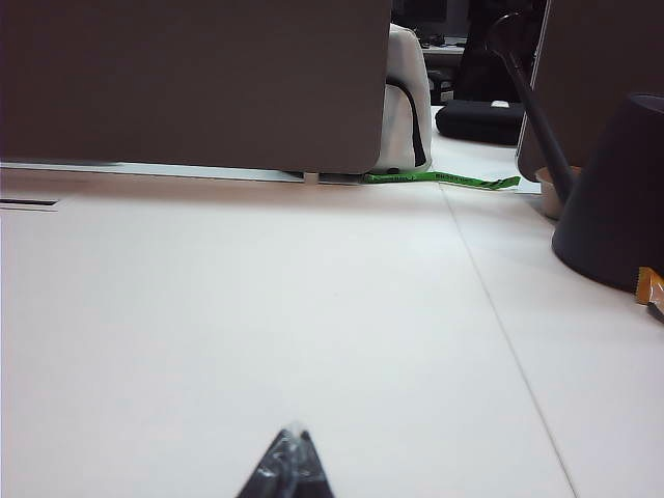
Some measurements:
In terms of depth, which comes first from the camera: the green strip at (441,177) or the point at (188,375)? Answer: point at (188,375)
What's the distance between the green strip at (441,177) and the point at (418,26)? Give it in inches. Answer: 154
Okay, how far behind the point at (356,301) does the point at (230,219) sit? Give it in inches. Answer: 6
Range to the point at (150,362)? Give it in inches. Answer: 14
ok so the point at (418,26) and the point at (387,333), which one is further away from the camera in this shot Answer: point at (418,26)
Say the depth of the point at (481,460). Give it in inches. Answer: 11
